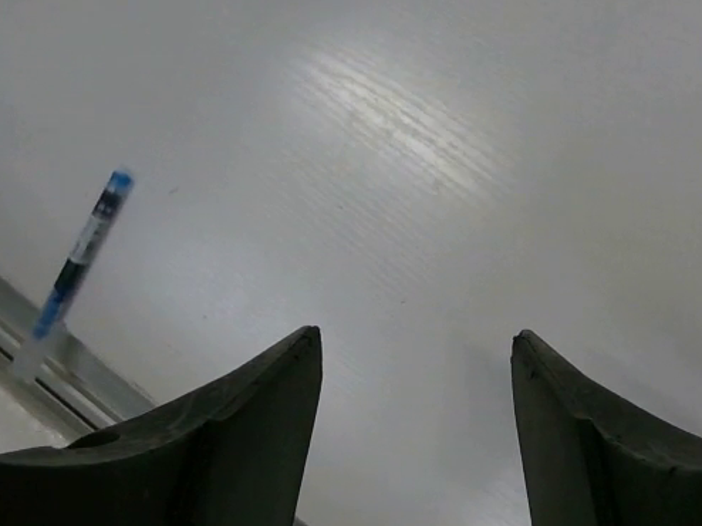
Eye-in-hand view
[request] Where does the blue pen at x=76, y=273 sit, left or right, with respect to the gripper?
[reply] left
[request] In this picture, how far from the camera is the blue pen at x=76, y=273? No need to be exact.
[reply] approx. 13 inches
